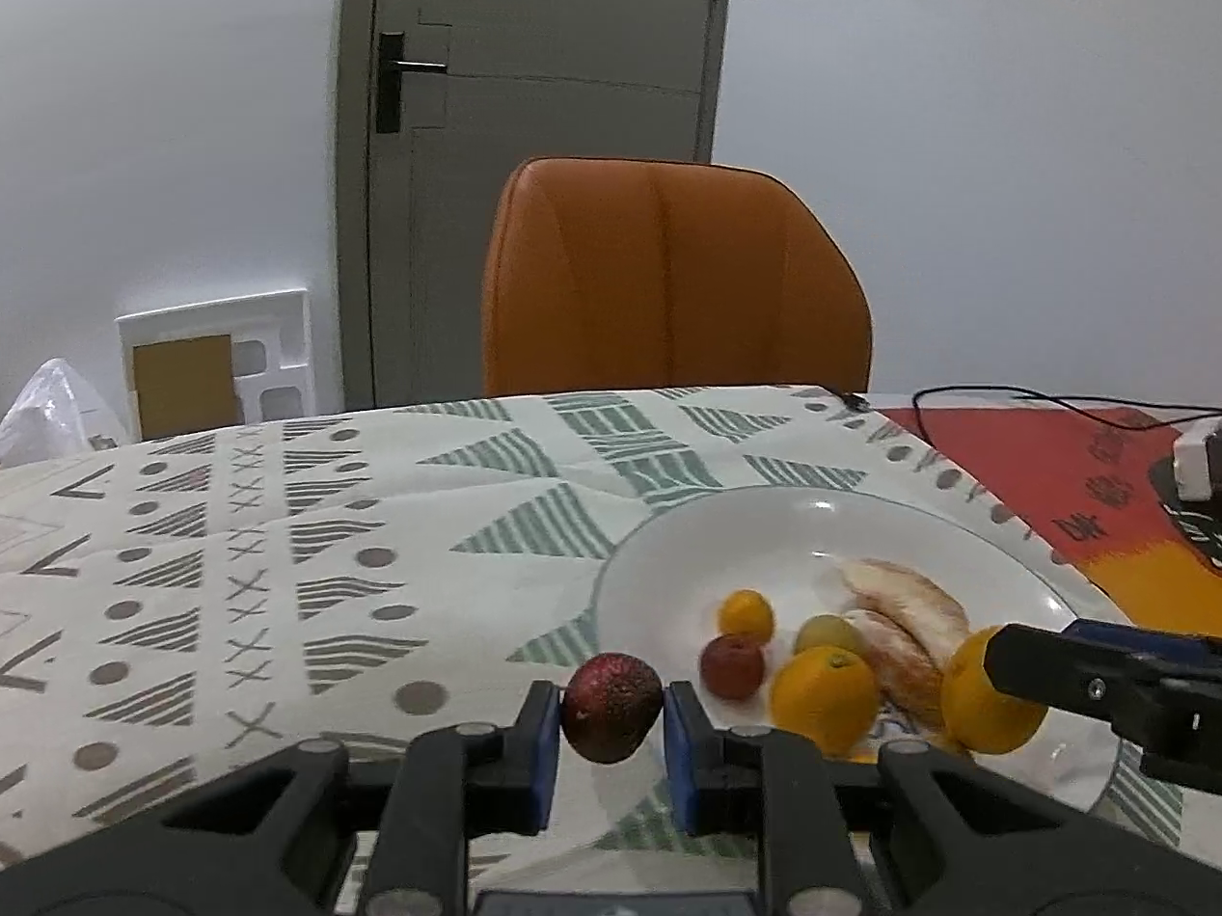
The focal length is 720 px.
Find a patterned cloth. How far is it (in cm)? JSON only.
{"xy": [94, 634], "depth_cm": 24.7}
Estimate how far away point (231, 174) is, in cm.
123.7
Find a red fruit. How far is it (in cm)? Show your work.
Pixel: (613, 695)
Opposite edges: (582, 756), (635, 657)
Size in pixels = √((635 - 582)² + (756 - 657)²) = 112 px
Physical size ≈ 2.3 cm
Depth = focal length × physical size / size in pixels = 720 × 2.3 / 112 = 14.8 cm
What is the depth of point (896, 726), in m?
0.25
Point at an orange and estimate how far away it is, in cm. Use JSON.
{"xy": [823, 695], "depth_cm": 22.4}
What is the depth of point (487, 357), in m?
0.63
